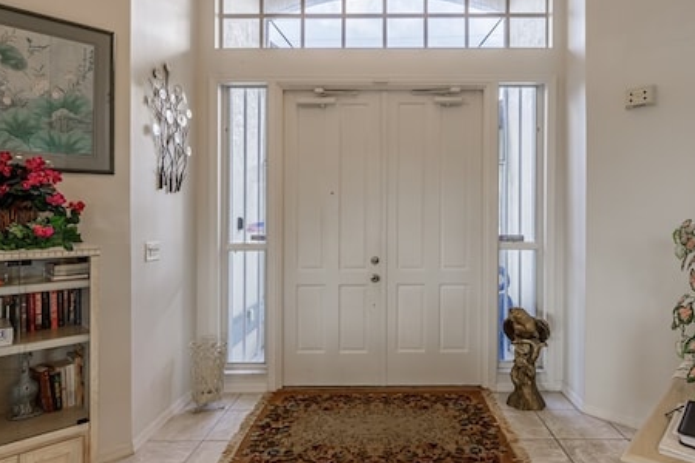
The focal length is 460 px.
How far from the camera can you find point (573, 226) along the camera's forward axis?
3.20 metres

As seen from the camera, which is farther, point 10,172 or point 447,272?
point 447,272

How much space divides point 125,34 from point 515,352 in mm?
3197

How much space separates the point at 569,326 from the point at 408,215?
1454 mm

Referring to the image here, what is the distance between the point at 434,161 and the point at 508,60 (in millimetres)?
949

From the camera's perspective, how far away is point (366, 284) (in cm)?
363

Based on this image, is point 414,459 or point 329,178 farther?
point 329,178

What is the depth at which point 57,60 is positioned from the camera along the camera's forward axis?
99.0 inches

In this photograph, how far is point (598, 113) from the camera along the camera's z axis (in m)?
2.89

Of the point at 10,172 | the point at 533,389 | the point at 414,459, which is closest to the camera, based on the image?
the point at 10,172

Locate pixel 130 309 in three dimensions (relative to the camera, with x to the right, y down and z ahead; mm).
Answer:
(-1231, 439, 2802)

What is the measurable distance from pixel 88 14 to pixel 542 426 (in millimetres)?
3626

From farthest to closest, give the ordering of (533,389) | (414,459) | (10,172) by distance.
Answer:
(533,389) > (414,459) > (10,172)

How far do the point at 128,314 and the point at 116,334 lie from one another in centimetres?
12

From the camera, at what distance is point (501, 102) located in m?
3.46

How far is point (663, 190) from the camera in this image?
273 centimetres

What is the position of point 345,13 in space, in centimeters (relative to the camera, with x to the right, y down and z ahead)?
(-1, -171, 351)

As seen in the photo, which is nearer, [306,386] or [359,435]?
[359,435]

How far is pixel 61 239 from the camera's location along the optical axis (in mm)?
2227

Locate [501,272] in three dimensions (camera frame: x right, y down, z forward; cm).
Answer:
(122, 32, 356)

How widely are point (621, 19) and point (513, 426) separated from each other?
2.75 m

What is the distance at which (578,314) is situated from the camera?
3161 mm

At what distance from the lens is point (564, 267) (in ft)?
11.1
